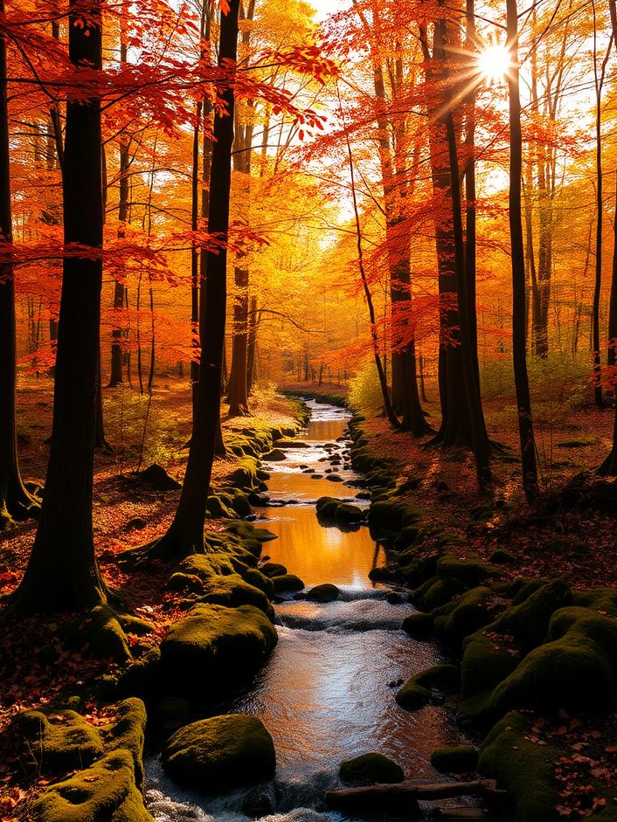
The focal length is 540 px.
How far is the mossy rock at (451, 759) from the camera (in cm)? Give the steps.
Edge pixels: (430, 761), (478, 759)
True size ≈ 40.0 cm
Apparent size = sqrt((478 - 430)^2 + (761 - 759)^2) = 48 px
Distance = focal length * true size / apparent size = 540 * 40.0 / 48 = 450.0 cm
